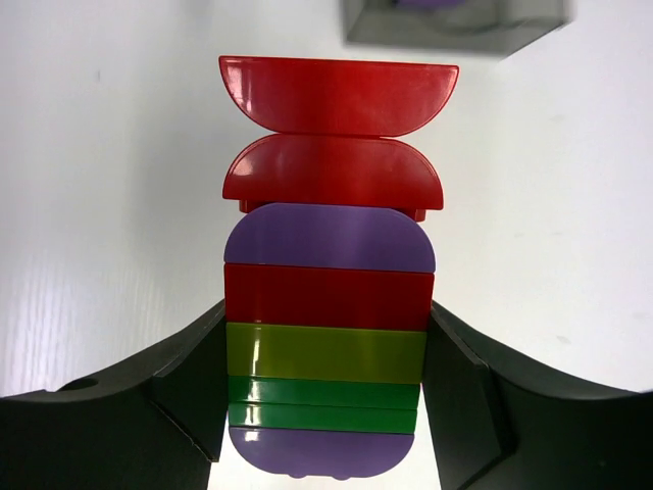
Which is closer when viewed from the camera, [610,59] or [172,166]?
[172,166]

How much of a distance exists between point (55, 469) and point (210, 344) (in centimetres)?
5.6

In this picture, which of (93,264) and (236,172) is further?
(93,264)

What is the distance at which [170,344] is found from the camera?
98 millimetres

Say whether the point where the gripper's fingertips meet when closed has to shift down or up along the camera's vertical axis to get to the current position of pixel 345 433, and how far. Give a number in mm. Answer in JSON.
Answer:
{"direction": "down", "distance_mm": 38}

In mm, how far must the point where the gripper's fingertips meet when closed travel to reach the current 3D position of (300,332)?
28

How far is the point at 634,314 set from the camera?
0.40 m

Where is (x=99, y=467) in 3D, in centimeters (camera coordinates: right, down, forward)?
(-3.5, 3.3, 6.0)

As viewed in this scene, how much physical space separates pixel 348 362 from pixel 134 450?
6.9cm

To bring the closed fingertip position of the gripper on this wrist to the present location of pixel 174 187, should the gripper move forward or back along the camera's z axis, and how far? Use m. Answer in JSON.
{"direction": "forward", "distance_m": 0.141}

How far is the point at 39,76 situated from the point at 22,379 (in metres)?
0.20

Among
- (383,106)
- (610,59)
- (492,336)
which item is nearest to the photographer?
(383,106)

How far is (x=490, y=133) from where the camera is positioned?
355 millimetres

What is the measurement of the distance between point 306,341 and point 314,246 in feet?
0.10

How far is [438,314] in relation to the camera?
0.400ft

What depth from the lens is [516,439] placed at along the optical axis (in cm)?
6.7

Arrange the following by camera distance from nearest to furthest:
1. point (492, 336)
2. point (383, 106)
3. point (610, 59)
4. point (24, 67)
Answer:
point (383, 106) → point (24, 67) → point (492, 336) → point (610, 59)

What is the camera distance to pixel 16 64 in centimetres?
26.3

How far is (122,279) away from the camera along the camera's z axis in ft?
0.93

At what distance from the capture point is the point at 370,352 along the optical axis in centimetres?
12.4

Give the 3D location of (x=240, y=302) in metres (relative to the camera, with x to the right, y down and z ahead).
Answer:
(-0.028, 0.016, 0.121)

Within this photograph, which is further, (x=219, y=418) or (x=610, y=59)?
(x=610, y=59)

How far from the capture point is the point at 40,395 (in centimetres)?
6.4

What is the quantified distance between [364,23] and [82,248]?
25.7 centimetres

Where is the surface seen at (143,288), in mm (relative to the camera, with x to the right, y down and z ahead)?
(-136, 27, 286)

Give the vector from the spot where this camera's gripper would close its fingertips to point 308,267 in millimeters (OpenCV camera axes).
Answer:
(-5, -16, -30)

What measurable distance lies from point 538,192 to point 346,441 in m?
0.32
